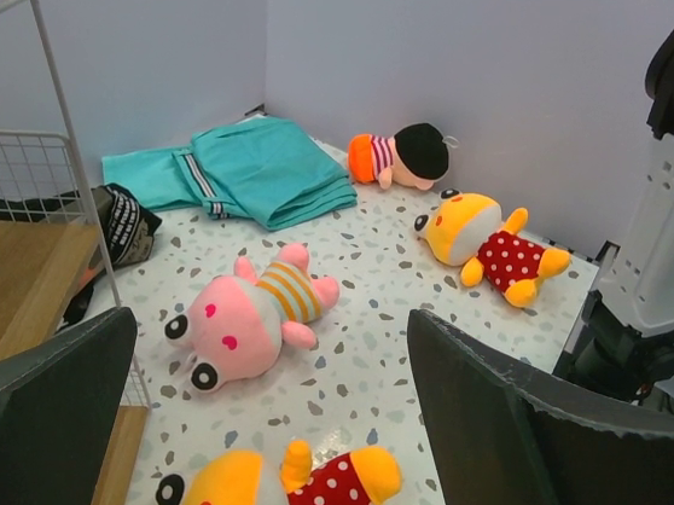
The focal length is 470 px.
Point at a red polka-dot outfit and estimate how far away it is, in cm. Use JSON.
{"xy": [510, 259], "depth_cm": 63.1}
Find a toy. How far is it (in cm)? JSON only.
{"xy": [236, 323], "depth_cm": 48.6}
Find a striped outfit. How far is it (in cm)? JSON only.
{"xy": [290, 285], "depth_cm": 55.2}
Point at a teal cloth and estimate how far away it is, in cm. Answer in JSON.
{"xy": [268, 174], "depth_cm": 76.4}
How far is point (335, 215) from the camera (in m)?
0.766
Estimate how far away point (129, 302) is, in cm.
60.0
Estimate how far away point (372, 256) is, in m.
0.696
